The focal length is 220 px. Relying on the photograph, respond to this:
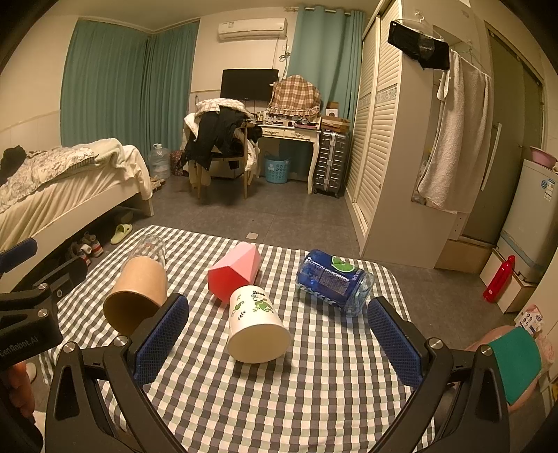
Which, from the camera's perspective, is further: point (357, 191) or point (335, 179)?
point (335, 179)

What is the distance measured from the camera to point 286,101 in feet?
7.038

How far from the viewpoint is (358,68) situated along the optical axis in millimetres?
1855

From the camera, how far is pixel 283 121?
2.132 meters

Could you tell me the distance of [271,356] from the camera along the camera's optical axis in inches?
8.58

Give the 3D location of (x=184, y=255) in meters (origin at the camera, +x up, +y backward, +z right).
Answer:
(-0.042, -0.386, -0.182)

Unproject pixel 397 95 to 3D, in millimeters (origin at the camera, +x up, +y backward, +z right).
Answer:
(742, -843, 635)

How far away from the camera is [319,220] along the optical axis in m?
1.796

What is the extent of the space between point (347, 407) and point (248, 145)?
75.05 inches

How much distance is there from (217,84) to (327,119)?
157.1cm

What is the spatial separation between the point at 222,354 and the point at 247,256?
0.148 meters

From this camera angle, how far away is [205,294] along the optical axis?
0.310 meters

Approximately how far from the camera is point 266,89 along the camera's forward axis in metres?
2.203

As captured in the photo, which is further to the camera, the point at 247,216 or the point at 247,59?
the point at 247,59

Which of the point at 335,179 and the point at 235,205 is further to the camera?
the point at 335,179

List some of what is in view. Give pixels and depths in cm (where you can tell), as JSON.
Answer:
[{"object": "red bottle", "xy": [499, 279]}, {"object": "blue plastic cup", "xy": [333, 281], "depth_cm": 29.0}, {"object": "pink faceted cup", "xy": [235, 272], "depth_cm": 27.6}]

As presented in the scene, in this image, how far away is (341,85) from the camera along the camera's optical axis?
6.714 ft

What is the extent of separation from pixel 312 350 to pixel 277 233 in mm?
1299
